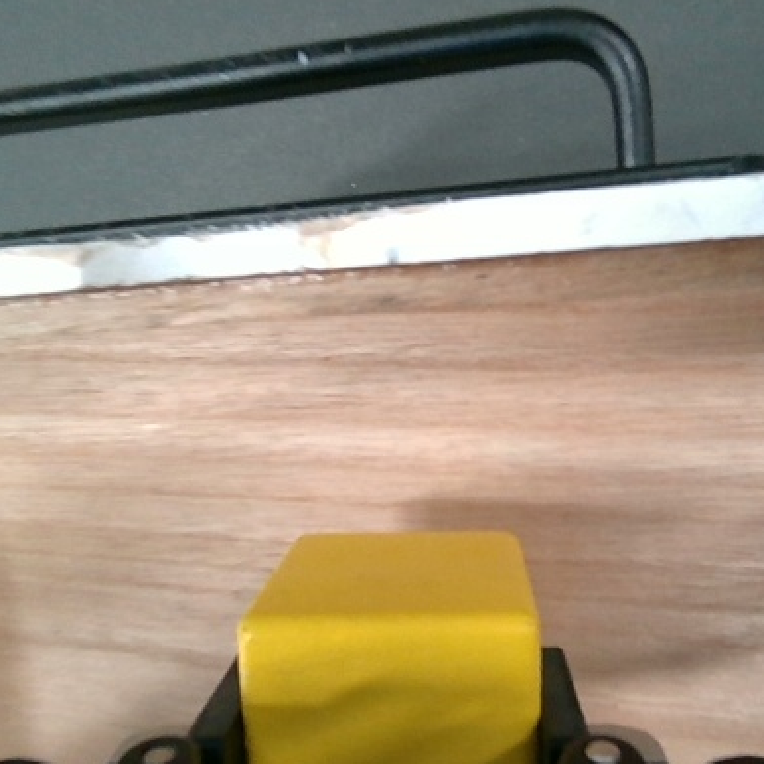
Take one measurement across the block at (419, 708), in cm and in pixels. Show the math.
True size: about 4.8 cm
Edges: (241, 708), (539, 708)
Size in pixels = 539 - 241 = 298 px
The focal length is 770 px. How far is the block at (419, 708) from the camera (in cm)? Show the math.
Distance from the camera = focal length * true size / size in pixels = 770 * 4.8 / 298 = 12.4 cm
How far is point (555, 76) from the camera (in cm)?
26.8
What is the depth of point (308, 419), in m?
0.202
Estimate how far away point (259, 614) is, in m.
0.125
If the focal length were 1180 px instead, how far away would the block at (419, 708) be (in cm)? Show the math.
Distance from the camera = focal length * true size / size in pixels = 1180 * 4.8 / 298 = 19.0 cm
